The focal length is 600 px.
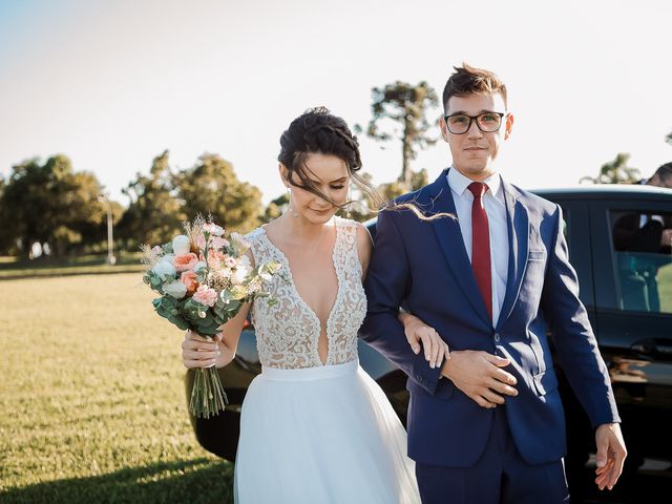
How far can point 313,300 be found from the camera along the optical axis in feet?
7.91

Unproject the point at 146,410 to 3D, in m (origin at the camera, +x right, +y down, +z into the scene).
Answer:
(-1.86, 1.55, 5.93)

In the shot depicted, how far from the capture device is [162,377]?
7.32m

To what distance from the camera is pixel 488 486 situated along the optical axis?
81.9 inches

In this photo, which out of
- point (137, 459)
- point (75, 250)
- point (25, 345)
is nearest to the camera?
point (137, 459)

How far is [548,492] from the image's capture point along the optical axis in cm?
213

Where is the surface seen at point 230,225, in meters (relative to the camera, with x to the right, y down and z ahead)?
(-8.02, -2.03, 45.91)

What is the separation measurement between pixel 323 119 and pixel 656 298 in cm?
180

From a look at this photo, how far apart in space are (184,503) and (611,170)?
160 ft

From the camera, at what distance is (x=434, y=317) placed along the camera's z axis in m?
2.17

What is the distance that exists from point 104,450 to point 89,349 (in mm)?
4990

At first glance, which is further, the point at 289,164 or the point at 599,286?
the point at 599,286

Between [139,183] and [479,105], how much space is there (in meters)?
58.1

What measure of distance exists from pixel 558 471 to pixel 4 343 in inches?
403

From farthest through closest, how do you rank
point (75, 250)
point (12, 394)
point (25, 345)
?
point (75, 250), point (25, 345), point (12, 394)

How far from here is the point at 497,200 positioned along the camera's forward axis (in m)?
2.26

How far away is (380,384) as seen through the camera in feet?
10.0

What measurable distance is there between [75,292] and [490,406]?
71.4ft

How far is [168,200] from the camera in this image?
50.2m

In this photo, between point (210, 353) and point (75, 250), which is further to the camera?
point (75, 250)

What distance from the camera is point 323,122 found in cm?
231

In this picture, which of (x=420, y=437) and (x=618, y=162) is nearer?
(x=420, y=437)

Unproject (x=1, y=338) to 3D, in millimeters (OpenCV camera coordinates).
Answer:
(-5953, 1542, 10758)
